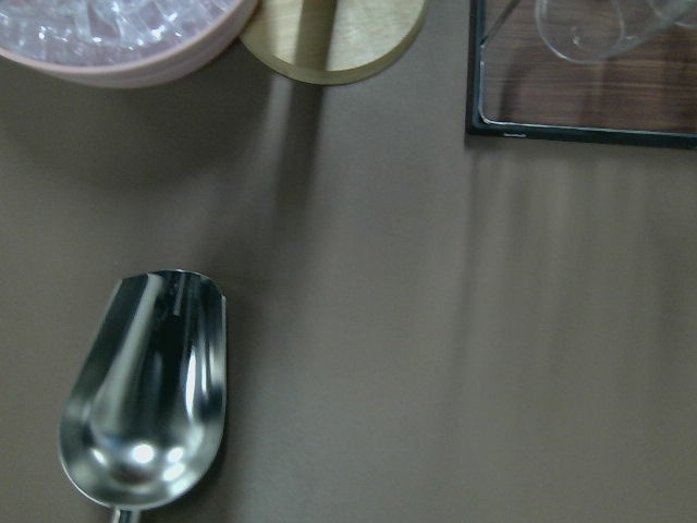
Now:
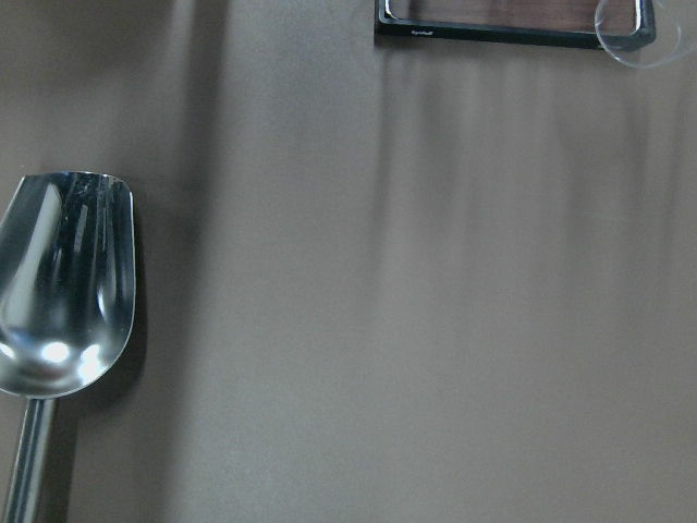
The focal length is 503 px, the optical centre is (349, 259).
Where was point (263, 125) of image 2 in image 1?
[350, 225]
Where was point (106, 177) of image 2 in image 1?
[197, 275]
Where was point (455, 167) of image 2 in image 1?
[544, 269]
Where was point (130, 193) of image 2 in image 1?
[220, 291]
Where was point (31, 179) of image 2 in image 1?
[127, 281]
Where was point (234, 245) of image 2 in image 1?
[318, 345]
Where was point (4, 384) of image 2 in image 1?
[97, 493]
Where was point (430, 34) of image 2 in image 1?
[522, 136]
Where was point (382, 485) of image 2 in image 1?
out of view
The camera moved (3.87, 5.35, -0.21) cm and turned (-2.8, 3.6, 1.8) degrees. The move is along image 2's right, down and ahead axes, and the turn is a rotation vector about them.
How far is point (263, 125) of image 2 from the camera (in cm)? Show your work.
Match in image 1: (350, 225)
Lens distortion: small
With the camera's turn undone = (350, 225) rotated by (2.8, -3.6, -1.8) degrees = (317, 201)
Parallax in y = 201 − 125 = 76 px
Pixels from centre = 201 − 259 = -58 px
Depth = (focal length × move down − pixels from centre × move ahead) / parallax = (503 × 5.35 − (-58) × (-0.21)) / 76 = (2691.05 − 12.18) / 76 = 2678.87 / 76 = 35.2 cm
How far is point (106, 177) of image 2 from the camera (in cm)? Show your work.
Match in image 1: (197, 275)
Lens distortion: small
With the camera's turn undone = (197, 275) rotated by (2.8, -3.6, -1.8) degrees = (162, 256)
Parallax in y = 256 − 177 = 79 px
Pixels from centre = 256 − 259 = -3 px
Depth = (focal length × move down − pixels from centre × move ahead) / parallax = (503 × 5.35 − (-3) × (-0.21)) / 79 = (2691.05 − 0.63) / 79 = 2690.42 / 79 = 34.1 cm
